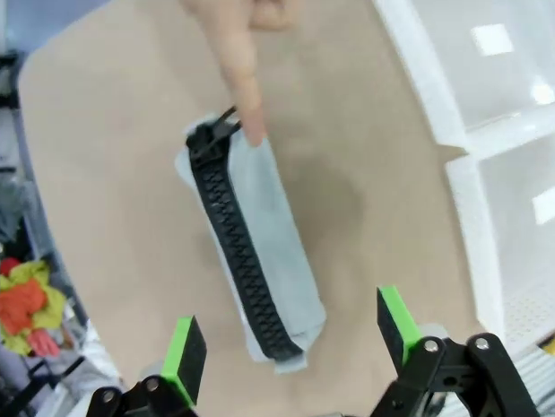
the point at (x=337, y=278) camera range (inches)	12.6
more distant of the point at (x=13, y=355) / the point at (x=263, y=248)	point at (x=13, y=355)
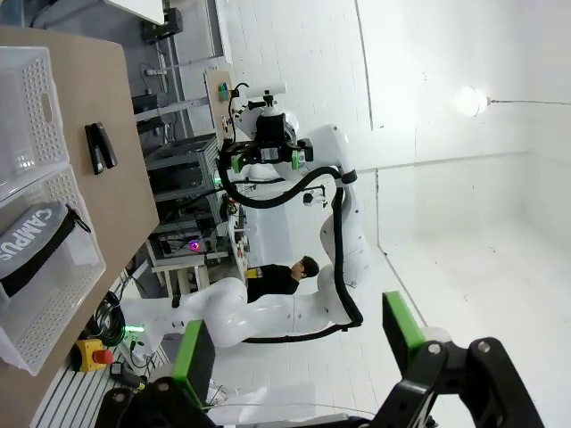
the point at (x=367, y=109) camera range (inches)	151.6
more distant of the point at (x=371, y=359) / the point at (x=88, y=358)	point at (x=371, y=359)
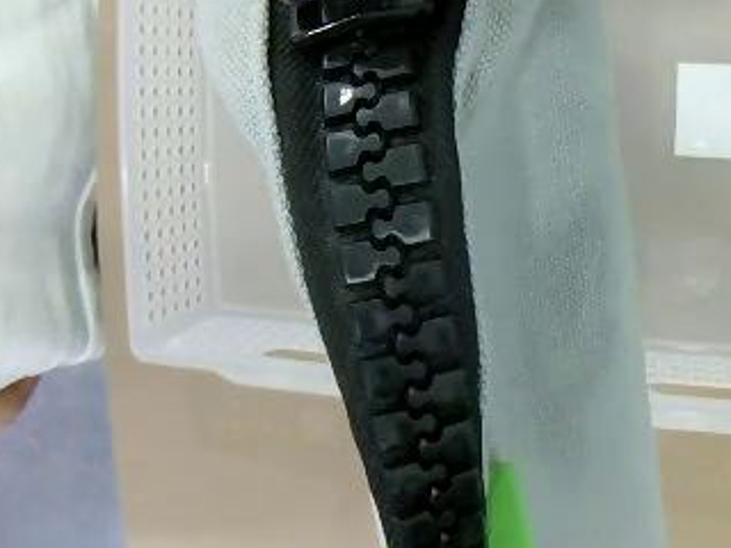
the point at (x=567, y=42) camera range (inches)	5.9
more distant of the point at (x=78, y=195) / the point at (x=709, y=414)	point at (x=78, y=195)
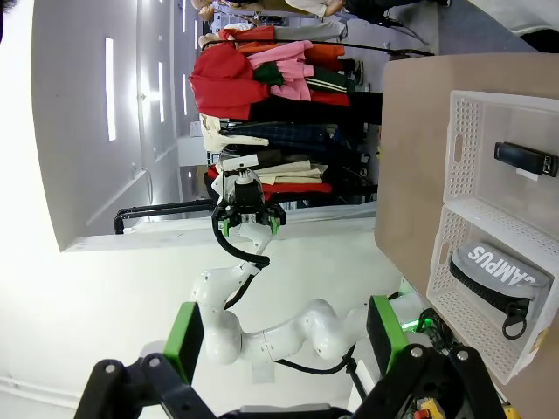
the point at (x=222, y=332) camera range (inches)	33.9
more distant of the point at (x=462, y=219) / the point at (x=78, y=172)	point at (x=78, y=172)
